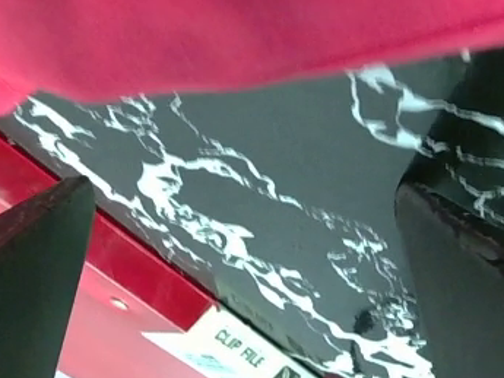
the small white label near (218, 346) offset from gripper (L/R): Left: 13 mm
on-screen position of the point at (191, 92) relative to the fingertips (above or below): Above
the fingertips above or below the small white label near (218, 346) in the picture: Above
